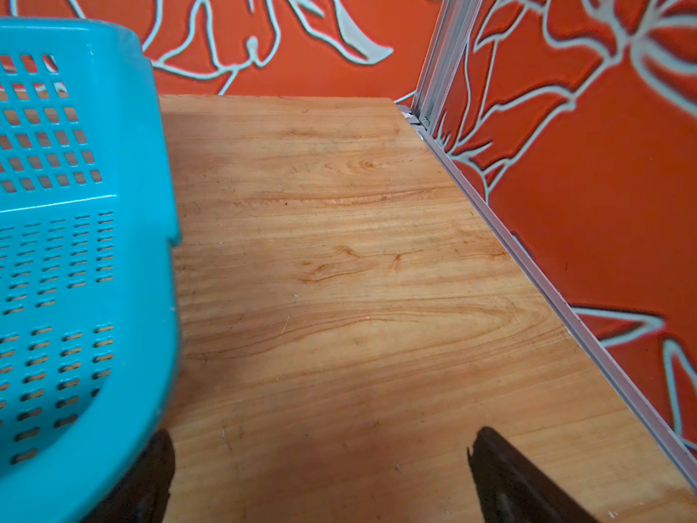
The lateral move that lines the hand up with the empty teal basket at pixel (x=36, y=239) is 19.4 cm to the left.
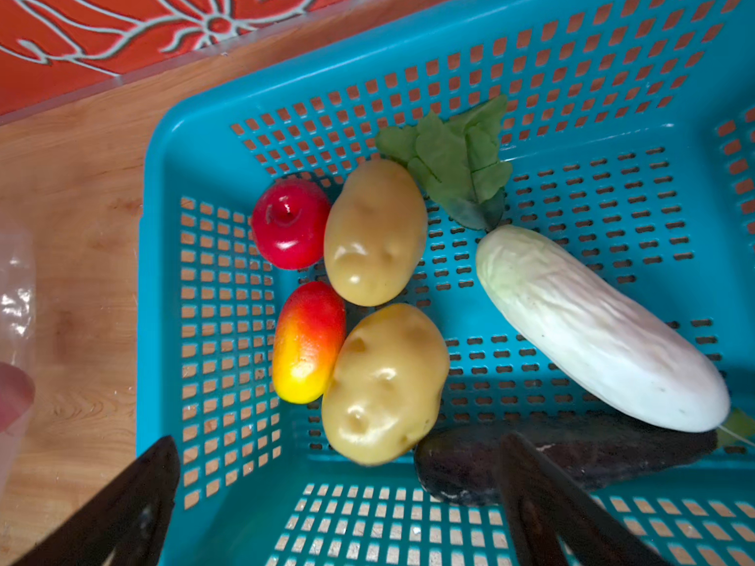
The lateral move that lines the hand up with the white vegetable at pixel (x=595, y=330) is 12.8 cm to the right.
